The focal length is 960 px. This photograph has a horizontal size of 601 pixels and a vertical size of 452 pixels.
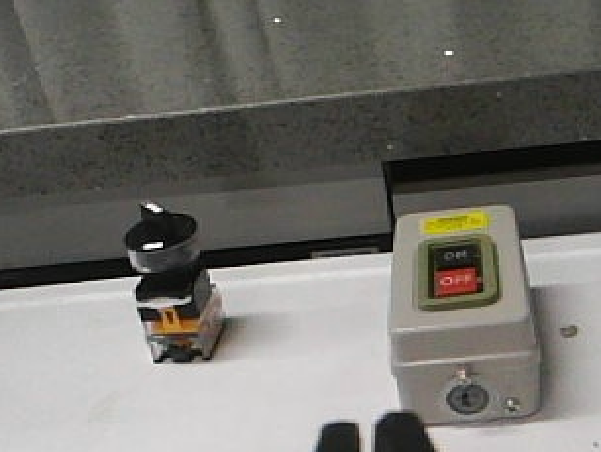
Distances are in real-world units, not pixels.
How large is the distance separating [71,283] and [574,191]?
285mm

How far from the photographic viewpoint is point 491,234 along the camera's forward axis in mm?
422

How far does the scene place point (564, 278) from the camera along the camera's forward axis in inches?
18.71

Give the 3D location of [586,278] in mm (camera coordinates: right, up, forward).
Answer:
(142, -26, 472)

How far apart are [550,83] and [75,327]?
0.899 ft

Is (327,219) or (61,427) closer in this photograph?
(61,427)

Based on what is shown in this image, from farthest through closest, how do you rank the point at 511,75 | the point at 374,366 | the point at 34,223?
the point at 34,223
the point at 511,75
the point at 374,366

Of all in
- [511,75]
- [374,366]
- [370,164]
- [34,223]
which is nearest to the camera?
[374,366]

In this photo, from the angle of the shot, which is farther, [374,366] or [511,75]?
[511,75]

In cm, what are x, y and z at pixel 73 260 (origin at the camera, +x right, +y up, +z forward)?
(-12.9, -2.0, 56.2)

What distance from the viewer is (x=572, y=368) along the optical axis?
410 mm

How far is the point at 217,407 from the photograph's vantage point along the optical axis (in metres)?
0.433

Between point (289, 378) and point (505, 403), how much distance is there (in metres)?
0.107

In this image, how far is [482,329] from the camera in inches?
14.39

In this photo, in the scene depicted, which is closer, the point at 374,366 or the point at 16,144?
the point at 374,366

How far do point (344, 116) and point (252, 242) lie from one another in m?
0.101

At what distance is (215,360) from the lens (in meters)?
0.467

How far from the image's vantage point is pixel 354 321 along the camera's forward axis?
1.558ft

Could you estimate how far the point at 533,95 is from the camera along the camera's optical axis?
0.468 m

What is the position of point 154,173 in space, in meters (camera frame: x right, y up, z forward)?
(-0.077, 0.027, 0.516)

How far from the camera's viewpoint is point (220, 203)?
53.5cm

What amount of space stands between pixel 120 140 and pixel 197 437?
0.170 metres

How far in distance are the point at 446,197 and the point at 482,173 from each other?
0.074 feet
